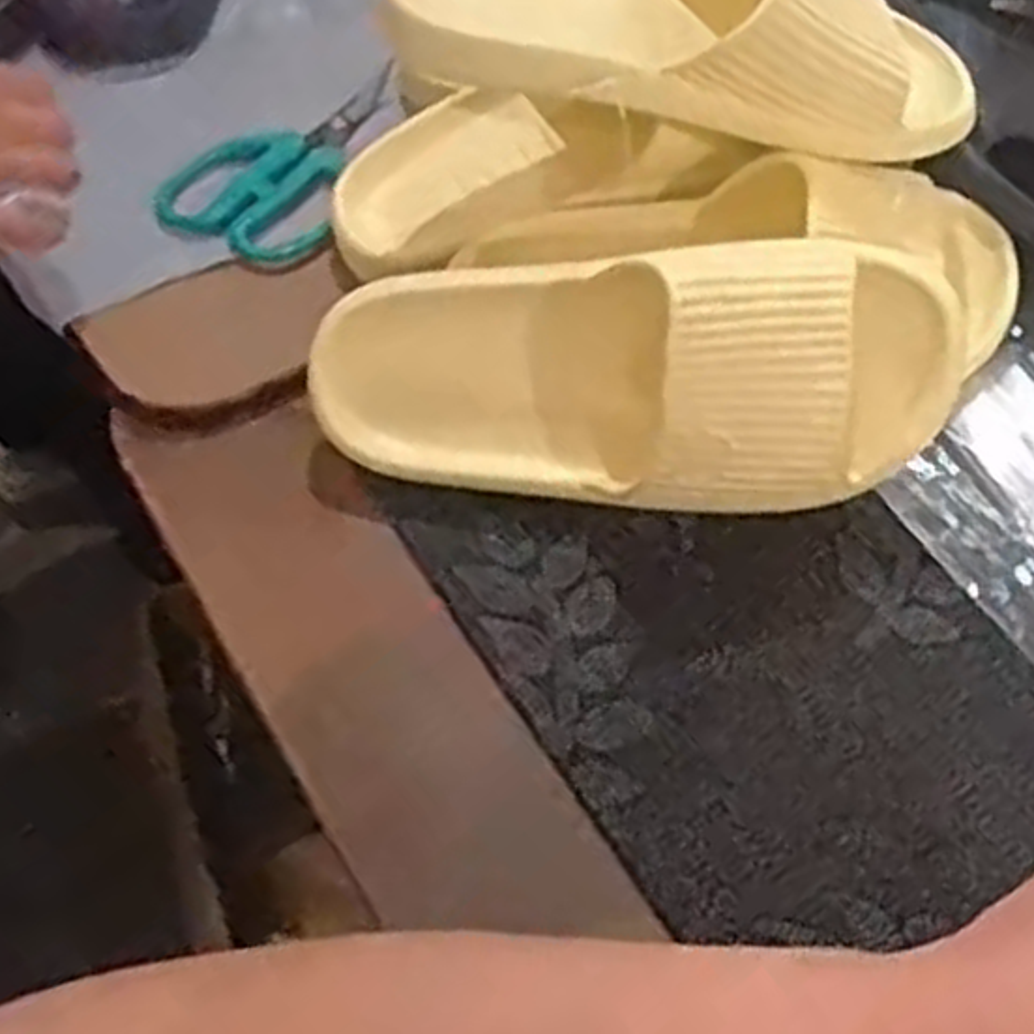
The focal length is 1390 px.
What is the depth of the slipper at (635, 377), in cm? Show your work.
Opposite edges: (315, 419), (966, 360)
Physical size across the line of sight ≈ 25.4 cm
Size in pixels = sqrt((966 - 315)^2 + (419 - 360)^2) = 654 px
Depth = focal length * physical size / size in pixels = 1390 * 25.4 / 654 = 54.0 cm
